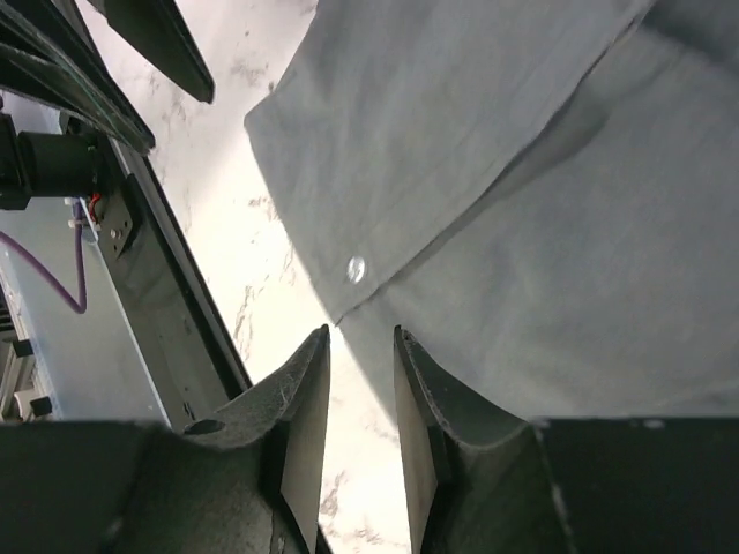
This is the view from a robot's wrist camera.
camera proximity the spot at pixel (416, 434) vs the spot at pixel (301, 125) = spot at pixel (416, 434)
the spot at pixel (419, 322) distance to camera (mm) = 237
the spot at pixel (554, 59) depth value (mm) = 176
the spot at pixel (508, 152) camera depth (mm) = 193
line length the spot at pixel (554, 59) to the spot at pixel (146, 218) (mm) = 383
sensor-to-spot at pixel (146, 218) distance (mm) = 430
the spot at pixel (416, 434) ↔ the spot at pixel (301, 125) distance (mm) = 232
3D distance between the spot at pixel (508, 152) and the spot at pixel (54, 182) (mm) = 438
